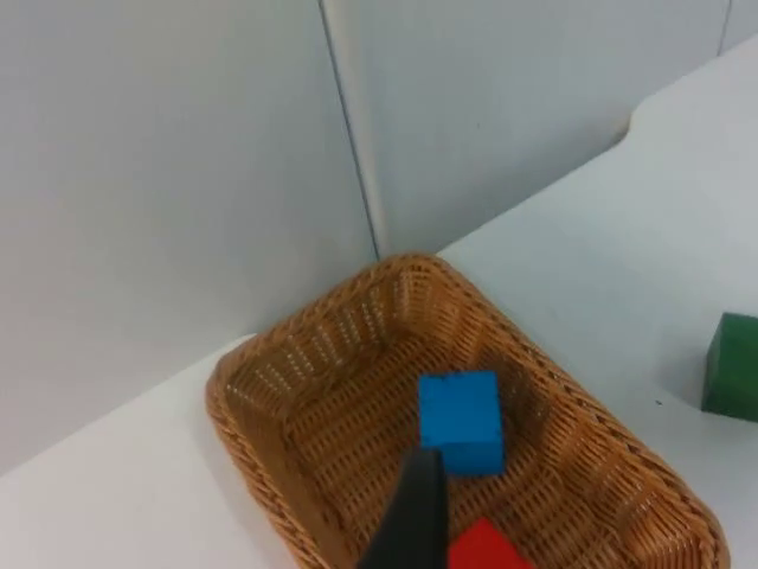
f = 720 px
From this photo, how wide is the blue cube seen at (461, 420)?
About 5.1 cm.
how far away is the basket seen at (297, 392) from the green cube seen at (734, 366)
It comes to 29.2 cm.
Find which of the basket seen at (297, 392) and the green cube seen at (734, 366) lies farther from the camera.
The basket is deeper.
